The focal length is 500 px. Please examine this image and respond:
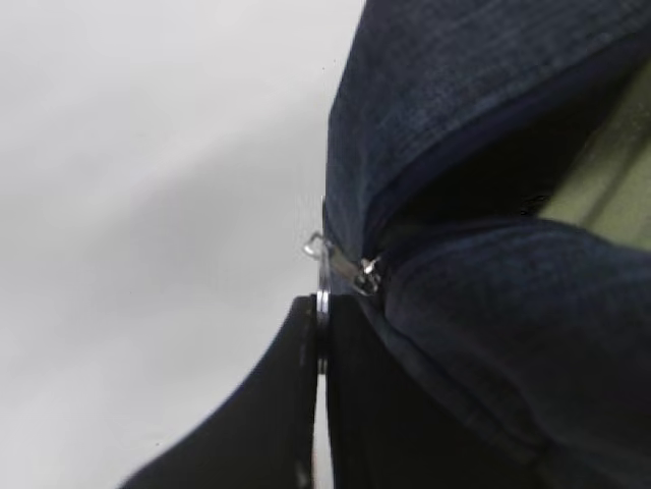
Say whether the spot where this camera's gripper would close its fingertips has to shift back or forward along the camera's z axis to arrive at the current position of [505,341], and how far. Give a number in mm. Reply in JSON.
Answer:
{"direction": "back", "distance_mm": 29}

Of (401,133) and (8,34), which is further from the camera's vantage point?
(8,34)

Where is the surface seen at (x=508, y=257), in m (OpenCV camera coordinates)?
(0.033, 0.006, 0.092)

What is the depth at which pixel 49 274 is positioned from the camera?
10.91 inches

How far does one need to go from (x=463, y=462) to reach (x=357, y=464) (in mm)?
13

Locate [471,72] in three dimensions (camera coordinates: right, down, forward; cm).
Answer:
(2.9, -3.1, 10.1)

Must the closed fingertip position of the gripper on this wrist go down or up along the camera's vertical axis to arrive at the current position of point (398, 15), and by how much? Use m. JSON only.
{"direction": "up", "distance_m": 0.071}

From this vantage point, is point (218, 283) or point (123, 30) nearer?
point (218, 283)

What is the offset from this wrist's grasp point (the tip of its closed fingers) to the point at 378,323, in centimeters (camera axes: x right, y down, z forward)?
(1.5, 0.0, 1.1)

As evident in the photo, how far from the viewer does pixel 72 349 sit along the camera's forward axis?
24.7 cm

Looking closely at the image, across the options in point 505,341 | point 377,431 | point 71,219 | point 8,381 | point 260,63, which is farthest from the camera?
point 260,63

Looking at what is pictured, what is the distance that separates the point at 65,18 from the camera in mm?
473

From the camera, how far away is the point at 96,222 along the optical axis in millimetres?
300

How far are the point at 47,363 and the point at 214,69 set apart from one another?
25.1 centimetres

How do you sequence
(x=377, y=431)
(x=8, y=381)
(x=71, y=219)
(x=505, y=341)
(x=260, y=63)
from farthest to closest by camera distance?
(x=260, y=63)
(x=71, y=219)
(x=8, y=381)
(x=505, y=341)
(x=377, y=431)

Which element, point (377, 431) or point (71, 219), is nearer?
point (377, 431)

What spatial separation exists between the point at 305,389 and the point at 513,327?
3.9 cm

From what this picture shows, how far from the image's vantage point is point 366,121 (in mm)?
115

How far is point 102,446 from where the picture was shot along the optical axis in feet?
0.708

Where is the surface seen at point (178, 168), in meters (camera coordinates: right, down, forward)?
(-0.098, -0.037, 0.327)

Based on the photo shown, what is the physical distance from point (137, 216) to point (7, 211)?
0.274 feet

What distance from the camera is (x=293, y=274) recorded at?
268mm

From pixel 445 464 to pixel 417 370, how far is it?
0.228ft

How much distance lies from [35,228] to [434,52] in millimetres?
280

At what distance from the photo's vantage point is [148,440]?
8.52 inches

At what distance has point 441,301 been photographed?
0.100 m

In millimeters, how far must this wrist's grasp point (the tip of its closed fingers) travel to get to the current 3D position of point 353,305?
14
